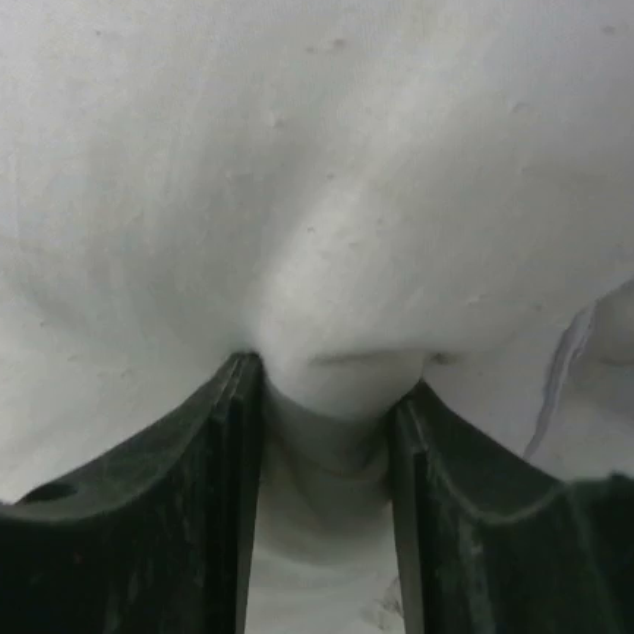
### Give the depth of the off-white cloth at <116, 157> relative to the camera. (Unit: centimetres) Return JSON.
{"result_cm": 15.5}

### What side-to-side motion aligns the claw with the off-white cloth at <116, 157>? (Unit: centimetres) Return JSON. Count right as positive.
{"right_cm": -5.1}

